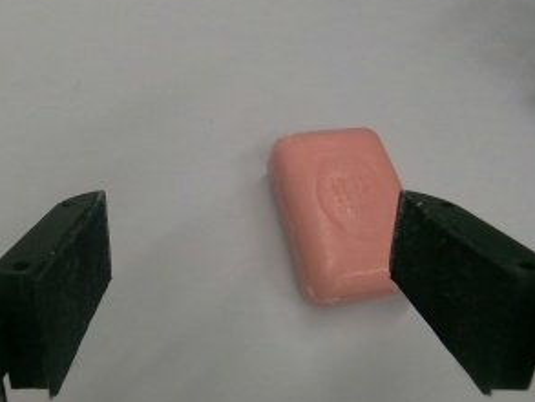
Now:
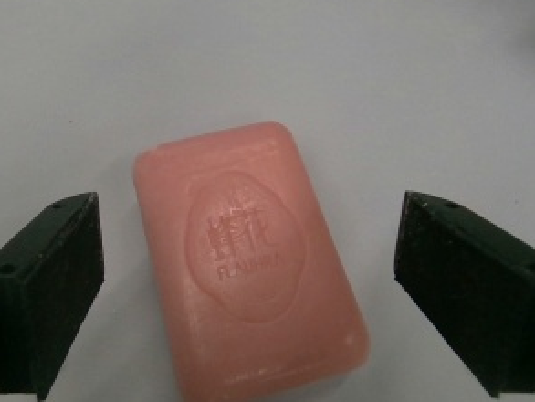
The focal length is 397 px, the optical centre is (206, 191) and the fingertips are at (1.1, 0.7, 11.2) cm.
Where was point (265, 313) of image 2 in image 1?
[371, 236]
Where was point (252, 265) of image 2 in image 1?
[361, 207]
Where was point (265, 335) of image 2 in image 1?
[372, 248]
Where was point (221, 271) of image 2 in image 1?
[342, 208]
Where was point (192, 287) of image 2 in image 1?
[323, 216]
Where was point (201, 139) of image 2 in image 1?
[322, 132]
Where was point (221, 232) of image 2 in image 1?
[340, 187]
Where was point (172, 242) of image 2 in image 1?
[308, 189]
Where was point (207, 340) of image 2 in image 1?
[335, 248]
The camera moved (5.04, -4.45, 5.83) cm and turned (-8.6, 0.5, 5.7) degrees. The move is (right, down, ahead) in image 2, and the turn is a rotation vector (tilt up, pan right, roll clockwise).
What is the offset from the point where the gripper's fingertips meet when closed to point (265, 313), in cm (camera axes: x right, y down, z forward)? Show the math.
In image 1: (371, 236)
Lens distortion: small
With the camera's turn undone = (371, 236) rotated by (8.6, -0.5, -5.7) degrees = (367, 160)
Parallax in y = 160 − 313 = -153 px
Pixels from centre = 160 − 191 = -31 px
Depth = (focal length × move down − pixels from centre × move ahead) / parallax = (397 × (-4.45) − (-31) × 5.83) / (-153) = (-1766.65 − (-180.73)) / (-153) = -1585.92 / (-153) = 10.4 cm
Right of the camera = (x − centre x) × depth / focal length = (265 − 206) × 10.4 / 397 = 1.5 cm
Down from the camera = (y − centre y) × depth / focal length = (313 − 191) × 10.4 / 397 = 3.2 cm
From the fingertips = (right, down, depth) − fingertips = (1.5, 3.2, 10.4) − (1.1, 0.7, 11.2) = (0.4, 2.5, -0.8) cm
If I closed now, would that point be between the fingertips? no
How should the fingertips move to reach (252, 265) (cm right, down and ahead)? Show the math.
In image 1: (361, 207)
Lens distortion: small
With the camera's turn undone = (361, 207) rotated by (8.6, -0.5, -5.7) degrees = (356, 132)
Parallax in y = 132 − 265 = -133 px
Pixels from centre = 132 − 191 = -59 px
Depth = (focal length × move down − pixels from centre × move ahead) / parallax = (397 × (-4.45) − (-59) × 5.83) / (-133) = (-1766.65 − (-343.97)) / (-133) = -1422.68 / (-133) = 10.7 cm
Right of the camera = (x − centre x) × depth / focal length = (252 − 206) × 10.7 / 397 = 1.2 cm
Down from the camera = (y − centre y) × depth / focal length = (265 − 191) × 10.7 / 397 = 2.0 cm
From the fingertips = (right, down, depth) − fingertips = (1.2, 2.0, 10.7) − (1.1, 0.7, 11.2) = (0.1, 1.3, -0.5) cm
If I closed now, would that point be between the fingertips? maybe
